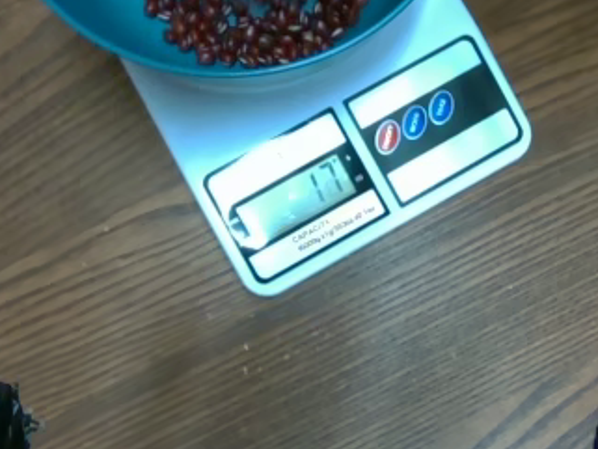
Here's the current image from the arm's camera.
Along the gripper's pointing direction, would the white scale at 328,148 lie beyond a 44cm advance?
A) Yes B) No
B) No
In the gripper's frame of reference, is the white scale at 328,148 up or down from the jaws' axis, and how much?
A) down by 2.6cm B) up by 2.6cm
A) down by 2.6cm
